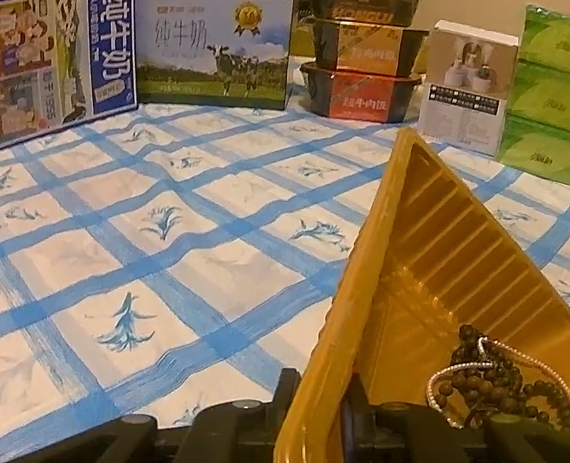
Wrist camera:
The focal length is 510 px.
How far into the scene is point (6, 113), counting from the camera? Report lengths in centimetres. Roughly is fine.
Estimated at 65 cm.
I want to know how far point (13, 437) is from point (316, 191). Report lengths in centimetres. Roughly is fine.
About 42 cm.
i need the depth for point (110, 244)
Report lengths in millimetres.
Its depth is about 459 mm.
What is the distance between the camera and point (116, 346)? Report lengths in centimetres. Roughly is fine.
Roughly 34 cm from the viewpoint.
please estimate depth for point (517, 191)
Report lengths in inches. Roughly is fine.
25 in, roughly.
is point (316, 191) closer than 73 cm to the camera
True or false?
true
